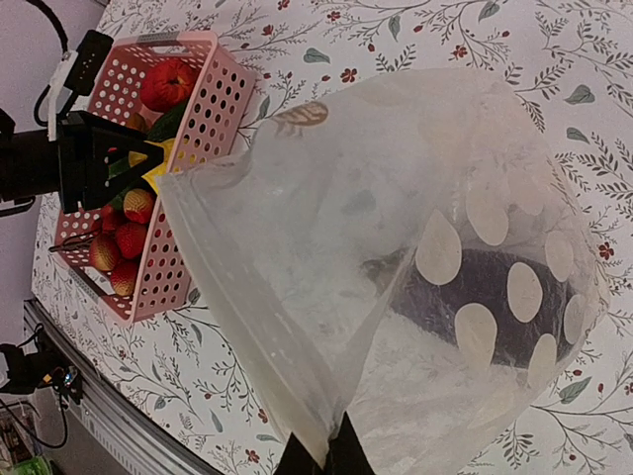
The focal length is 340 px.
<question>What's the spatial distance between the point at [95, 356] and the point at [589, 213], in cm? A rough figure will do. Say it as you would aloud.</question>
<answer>sixty-six centimetres</answer>
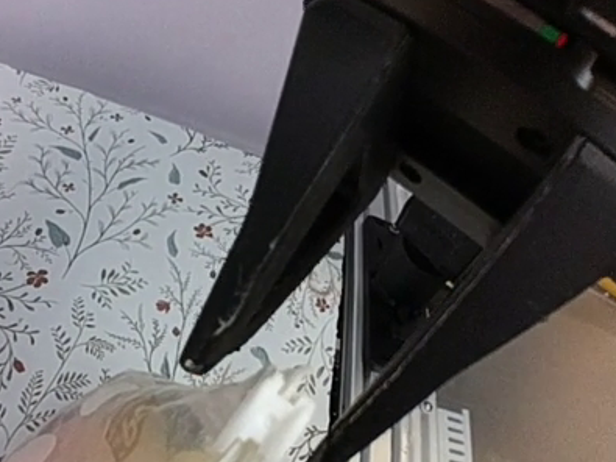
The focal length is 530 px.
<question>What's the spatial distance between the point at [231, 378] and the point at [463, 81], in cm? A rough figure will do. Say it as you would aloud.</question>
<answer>thirty-four centimetres</answer>
